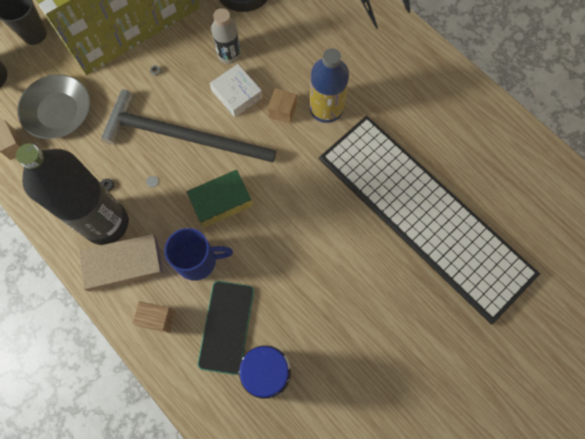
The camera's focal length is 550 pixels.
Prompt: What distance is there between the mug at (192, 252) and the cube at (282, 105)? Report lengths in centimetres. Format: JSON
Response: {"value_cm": 32.6}

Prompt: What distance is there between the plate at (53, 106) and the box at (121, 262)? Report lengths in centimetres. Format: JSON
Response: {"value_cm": 36.8}

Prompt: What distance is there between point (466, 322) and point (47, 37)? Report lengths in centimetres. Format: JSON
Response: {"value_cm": 101.0}

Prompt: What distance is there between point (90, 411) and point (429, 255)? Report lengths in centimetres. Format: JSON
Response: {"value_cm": 105.0}

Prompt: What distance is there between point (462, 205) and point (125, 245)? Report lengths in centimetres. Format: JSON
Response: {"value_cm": 61.7}

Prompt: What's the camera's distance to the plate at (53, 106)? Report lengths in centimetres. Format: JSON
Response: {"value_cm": 109.7}

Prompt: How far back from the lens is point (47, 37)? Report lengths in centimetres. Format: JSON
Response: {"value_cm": 115.0}

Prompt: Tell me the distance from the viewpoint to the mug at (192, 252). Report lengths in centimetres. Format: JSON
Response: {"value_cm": 100.5}

